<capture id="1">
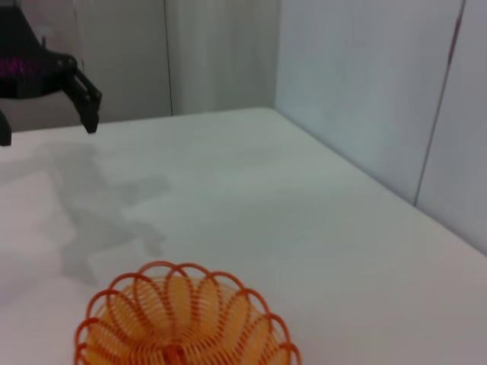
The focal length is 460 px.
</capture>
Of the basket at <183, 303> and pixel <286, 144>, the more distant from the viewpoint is pixel <286, 144>.
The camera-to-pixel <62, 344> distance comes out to 38.4 cm.
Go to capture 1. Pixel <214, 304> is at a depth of 37.1 cm.
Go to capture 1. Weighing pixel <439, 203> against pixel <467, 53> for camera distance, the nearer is pixel <467, 53>.
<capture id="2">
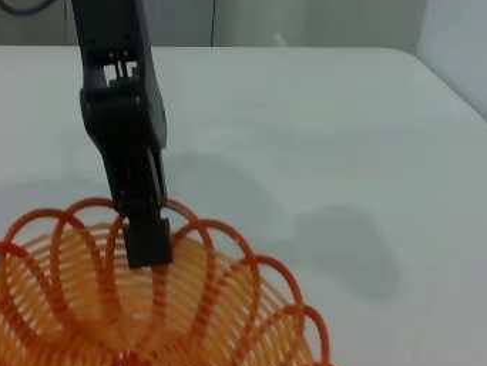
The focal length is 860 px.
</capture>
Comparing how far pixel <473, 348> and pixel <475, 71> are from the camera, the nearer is pixel <473, 348>.
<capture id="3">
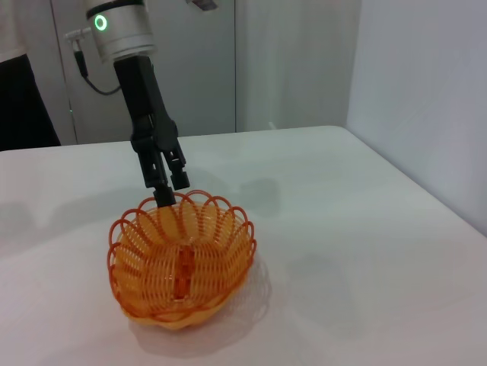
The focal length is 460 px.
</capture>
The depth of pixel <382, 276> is 50.2 cm.
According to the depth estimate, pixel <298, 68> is 109.3 cm from the camera.
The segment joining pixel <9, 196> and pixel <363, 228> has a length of 46.3 cm.
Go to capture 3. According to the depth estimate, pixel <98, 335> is 40.8 cm from the camera.
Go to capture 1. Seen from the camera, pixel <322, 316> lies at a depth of 42.9 cm.
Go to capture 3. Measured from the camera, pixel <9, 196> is 61.3 cm away.
